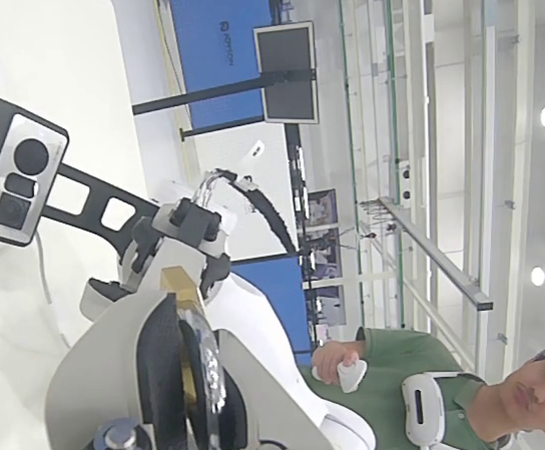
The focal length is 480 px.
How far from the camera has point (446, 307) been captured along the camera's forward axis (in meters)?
5.30

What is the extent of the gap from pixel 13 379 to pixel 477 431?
1.03m

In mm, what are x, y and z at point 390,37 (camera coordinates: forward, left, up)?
(5134, -1079, 1729)

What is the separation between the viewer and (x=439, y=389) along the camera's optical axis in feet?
3.45

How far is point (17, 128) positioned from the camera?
0.790 ft

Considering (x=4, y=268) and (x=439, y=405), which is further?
(x=439, y=405)

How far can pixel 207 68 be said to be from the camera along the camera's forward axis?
4.13 metres

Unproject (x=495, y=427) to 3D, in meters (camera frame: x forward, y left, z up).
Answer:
(1.056, -0.492, -0.438)

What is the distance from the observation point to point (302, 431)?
9.7 cm

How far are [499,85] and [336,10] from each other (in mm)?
1621

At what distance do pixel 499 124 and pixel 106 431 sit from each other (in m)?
5.30

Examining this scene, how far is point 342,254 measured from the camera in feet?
18.09

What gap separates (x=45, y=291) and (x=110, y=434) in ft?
1.41

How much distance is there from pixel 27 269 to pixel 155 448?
0.41m

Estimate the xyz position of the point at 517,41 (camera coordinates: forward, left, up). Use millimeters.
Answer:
(4572, -1987, 1476)

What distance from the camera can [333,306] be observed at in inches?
214.34

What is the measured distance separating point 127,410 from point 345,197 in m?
5.52

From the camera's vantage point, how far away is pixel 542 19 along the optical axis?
461.1cm

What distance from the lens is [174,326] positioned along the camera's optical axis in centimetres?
12.0
